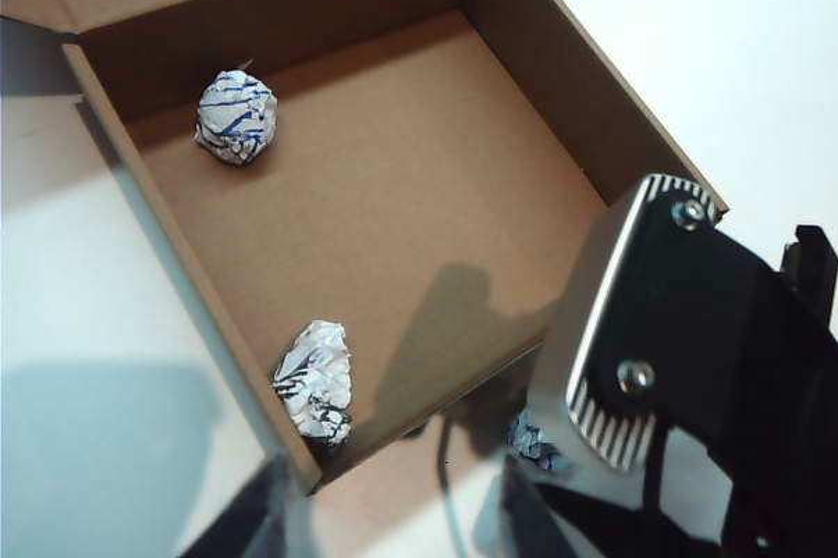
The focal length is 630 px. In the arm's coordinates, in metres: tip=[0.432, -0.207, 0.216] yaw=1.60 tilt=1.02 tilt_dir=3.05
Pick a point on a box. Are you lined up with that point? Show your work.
Box: pixel (416, 195)
Going straight down, the gripper lands at: (340, 533)
Gap right in the image ≈ 0.020 m
Gap up in the image ≈ 0.149 m
Image right, in the arm's axes = (cos(yaw), sin(yaw)) = (cos(1.60), sin(1.60)) = (-0.029, 1.000)
Image up, in the arm's axes = (-sin(yaw), cos(yaw)) = (-1.000, -0.029)
Move = gap right × image right + gap up × image up = 0.020 × (-0.029, 1.000) + 0.149 × (-1.000, -0.029) = (-0.150, 0.016) m
New position = tip + move = (0.432, -0.207) + (-0.150, 0.016) = (0.282, -0.191) m
Length of the move = √((-0.150)² + 0.016²) = 0.151 m
Lined up (within 0.02 m)? 0.151 ≥ 0.02, so no
